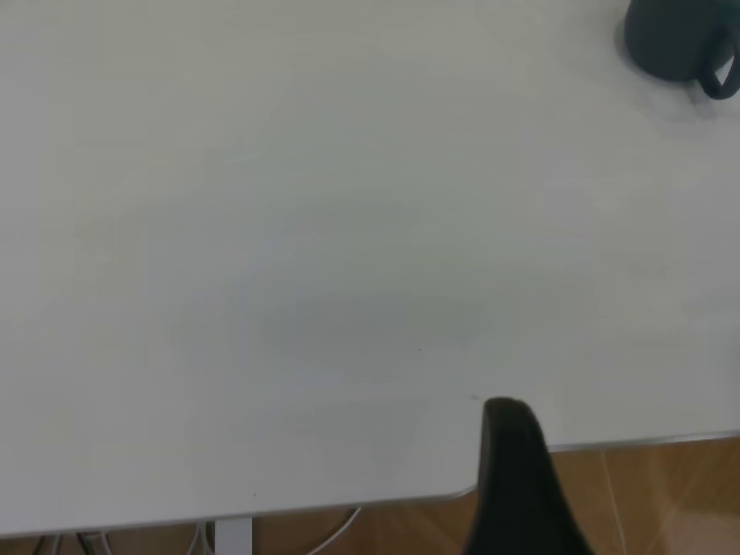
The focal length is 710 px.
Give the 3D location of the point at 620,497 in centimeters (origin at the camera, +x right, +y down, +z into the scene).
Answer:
(43.9, 38.4, 129.4)

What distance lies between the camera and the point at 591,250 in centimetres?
48.9

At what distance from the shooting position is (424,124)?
1.760 feet

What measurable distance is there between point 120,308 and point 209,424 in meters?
0.103

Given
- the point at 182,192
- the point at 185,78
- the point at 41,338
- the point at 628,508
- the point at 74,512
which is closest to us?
the point at 74,512

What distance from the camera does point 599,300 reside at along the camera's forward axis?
473 mm

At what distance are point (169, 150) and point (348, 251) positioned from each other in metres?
0.157

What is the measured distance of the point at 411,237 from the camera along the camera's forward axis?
19.43 inches

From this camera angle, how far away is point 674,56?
528 mm

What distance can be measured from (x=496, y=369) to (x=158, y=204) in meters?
0.262

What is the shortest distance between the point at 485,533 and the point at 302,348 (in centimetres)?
37.6

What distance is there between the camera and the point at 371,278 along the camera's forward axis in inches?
18.87

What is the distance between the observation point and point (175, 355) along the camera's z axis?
45.5 centimetres

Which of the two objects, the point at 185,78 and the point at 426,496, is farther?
the point at 185,78

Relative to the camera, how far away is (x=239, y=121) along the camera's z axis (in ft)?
1.760

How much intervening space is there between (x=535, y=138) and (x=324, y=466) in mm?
286

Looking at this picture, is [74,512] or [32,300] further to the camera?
[32,300]

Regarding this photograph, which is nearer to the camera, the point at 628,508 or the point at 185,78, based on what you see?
the point at 185,78

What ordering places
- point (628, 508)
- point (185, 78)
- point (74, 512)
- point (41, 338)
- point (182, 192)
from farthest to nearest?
1. point (628, 508)
2. point (185, 78)
3. point (182, 192)
4. point (41, 338)
5. point (74, 512)

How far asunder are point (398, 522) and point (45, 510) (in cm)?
88.3

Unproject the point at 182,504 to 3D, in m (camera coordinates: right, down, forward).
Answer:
(-0.114, 0.127, 0.415)

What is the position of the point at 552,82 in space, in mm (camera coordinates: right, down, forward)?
(135, -158, 554)

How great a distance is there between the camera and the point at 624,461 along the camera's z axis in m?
1.323
